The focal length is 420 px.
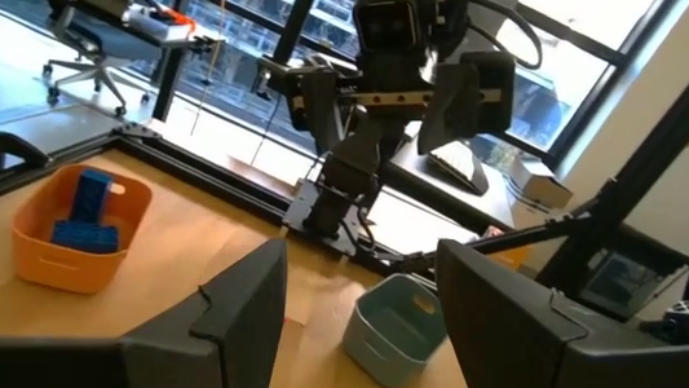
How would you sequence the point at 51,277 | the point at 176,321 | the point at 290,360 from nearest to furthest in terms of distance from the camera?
the point at 176,321 < the point at 51,277 < the point at 290,360

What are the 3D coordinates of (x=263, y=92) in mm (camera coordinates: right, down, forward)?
(-233, -290, 1177)

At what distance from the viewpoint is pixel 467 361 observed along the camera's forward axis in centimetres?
8.9

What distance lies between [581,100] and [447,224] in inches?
114.51

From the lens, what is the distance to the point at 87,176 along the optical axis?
0.454 metres

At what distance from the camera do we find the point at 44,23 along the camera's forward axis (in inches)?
125.35

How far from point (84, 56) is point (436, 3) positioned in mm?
3080

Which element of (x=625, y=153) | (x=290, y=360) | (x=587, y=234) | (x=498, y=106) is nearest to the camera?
(x=498, y=106)

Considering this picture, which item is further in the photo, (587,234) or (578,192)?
(578,192)

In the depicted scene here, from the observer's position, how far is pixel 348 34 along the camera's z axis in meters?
3.144

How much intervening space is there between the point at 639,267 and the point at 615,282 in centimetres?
18.7

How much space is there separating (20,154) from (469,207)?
35.57 inches

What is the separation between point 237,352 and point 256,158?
9.546 feet

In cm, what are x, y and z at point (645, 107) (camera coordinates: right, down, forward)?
(205.1, -58.8, 292.1)

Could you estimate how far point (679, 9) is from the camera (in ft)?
9.120

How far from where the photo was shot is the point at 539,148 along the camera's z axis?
3.496m

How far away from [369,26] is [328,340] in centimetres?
36.1

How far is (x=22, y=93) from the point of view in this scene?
8.195 feet

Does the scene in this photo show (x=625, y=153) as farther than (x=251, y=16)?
No

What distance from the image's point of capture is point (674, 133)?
569 millimetres

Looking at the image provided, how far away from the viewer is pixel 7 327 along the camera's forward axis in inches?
13.31

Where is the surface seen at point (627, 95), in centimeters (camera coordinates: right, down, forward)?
(193.8, -67.9, 293.0)

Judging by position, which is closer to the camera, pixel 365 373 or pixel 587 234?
pixel 365 373
